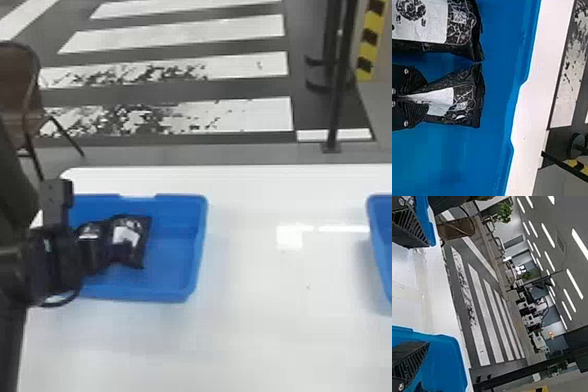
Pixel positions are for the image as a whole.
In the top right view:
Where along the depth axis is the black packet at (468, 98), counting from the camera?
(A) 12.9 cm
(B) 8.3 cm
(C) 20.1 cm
(C) 20.1 cm

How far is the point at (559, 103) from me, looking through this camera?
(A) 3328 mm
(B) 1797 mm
(B) 1797 mm

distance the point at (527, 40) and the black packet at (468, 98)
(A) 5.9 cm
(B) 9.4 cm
(B) 9.4 cm

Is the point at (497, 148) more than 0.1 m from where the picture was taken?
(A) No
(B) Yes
(B) Yes

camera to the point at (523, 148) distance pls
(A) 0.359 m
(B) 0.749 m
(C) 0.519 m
(A) 0.359 m

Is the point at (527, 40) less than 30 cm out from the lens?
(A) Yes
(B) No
(A) Yes

